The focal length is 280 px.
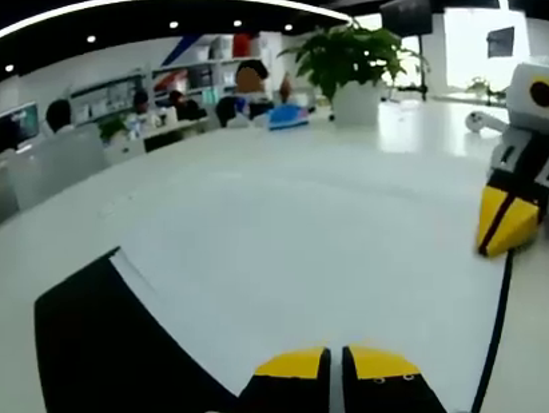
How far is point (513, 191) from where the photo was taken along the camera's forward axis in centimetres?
14.5

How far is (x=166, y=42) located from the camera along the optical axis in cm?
459.3

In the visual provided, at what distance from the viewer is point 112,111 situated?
4.20m

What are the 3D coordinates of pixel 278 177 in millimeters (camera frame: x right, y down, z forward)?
(5, -40, 381)

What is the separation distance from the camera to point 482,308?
0.11m

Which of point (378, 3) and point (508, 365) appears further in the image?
point (378, 3)

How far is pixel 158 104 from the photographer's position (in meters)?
4.57

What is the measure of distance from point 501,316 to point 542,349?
0.105 feet

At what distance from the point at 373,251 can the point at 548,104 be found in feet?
0.61

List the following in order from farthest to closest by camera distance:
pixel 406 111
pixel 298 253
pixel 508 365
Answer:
pixel 406 111
pixel 298 253
pixel 508 365

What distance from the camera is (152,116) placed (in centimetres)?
323.1

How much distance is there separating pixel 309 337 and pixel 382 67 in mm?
757

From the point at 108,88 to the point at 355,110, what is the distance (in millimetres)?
4986

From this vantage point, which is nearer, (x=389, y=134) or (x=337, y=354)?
(x=337, y=354)

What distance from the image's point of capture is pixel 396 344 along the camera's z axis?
11.0 centimetres

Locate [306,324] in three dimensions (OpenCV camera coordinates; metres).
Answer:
(0.015, 0.060, 0.137)

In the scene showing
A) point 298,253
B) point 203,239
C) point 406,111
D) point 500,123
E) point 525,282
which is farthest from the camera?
point 406,111

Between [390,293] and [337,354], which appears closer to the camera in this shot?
[337,354]

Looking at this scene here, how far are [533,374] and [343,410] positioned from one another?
89mm

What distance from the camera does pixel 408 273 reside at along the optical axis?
0.15 meters

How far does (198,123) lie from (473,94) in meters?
3.89

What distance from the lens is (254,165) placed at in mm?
469

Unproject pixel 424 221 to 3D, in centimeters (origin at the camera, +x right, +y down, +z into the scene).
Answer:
(12.1, 1.1, 20.7)
